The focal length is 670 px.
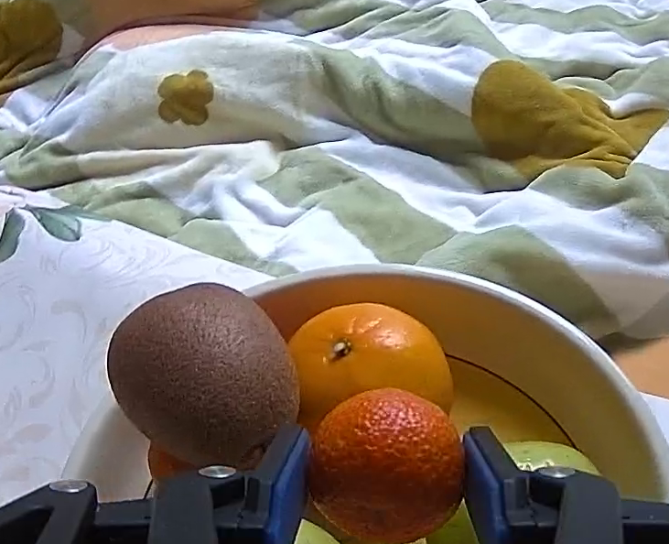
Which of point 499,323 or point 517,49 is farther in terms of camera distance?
point 517,49

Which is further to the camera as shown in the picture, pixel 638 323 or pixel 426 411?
pixel 638 323

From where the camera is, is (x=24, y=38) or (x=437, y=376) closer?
(x=437, y=376)

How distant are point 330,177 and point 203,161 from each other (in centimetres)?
12.7

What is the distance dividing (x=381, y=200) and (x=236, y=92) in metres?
0.20

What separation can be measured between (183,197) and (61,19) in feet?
1.31

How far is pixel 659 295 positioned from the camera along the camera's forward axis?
43.0cm

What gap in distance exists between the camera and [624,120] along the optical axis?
0.61 metres

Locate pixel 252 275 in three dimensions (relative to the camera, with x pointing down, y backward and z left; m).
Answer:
(0.001, -0.323, 0.039)

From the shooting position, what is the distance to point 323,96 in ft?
2.11

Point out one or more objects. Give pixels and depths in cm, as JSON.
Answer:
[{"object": "small dark-orange mandarin", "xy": [388, 464], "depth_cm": 12.1}]

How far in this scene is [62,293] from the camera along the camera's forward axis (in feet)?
1.01

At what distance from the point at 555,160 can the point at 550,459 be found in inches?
17.21

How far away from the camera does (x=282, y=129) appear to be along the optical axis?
64.5 centimetres

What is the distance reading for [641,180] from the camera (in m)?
0.45

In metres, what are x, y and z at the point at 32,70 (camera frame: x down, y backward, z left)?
(-0.273, -0.837, 0.414)

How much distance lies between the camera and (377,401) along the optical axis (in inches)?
5.10

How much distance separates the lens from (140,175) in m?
0.66
